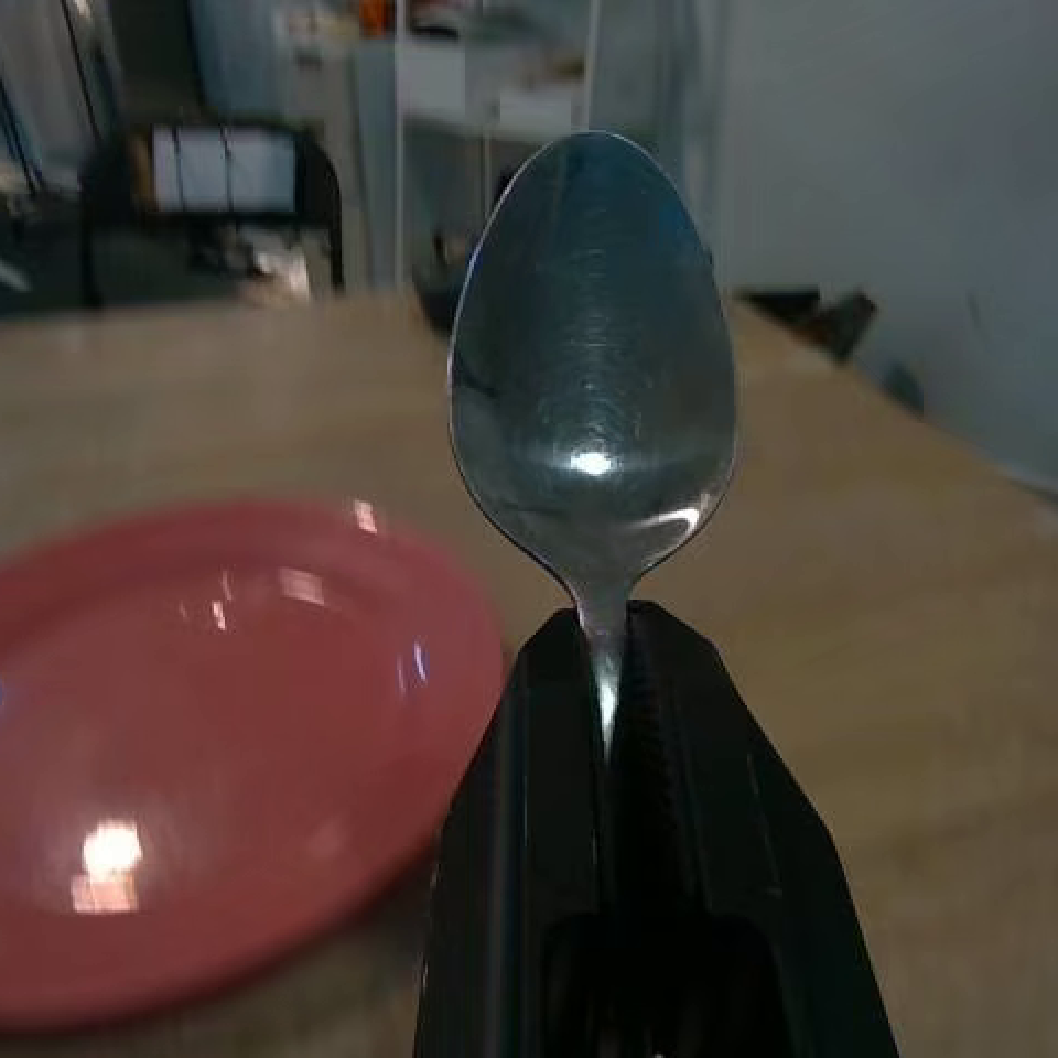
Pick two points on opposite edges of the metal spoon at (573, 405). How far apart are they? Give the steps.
Real span ≈ 3.9 cm
Edge pixels: (450, 405), (735, 405)
Span in the image = 735 − 450 = 285 px
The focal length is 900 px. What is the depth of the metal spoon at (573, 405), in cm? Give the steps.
Depth = focal length × real span ÷ span in the image = 900 × 3.9 ÷ 285 = 12.3 cm
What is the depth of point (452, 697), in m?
0.273
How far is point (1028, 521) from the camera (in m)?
0.389
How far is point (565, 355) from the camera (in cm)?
12.0
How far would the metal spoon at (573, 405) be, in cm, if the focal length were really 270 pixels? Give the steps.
Depth = focal length × real span ÷ span in the image = 270 × 3.9 ÷ 285 = 3.7 cm
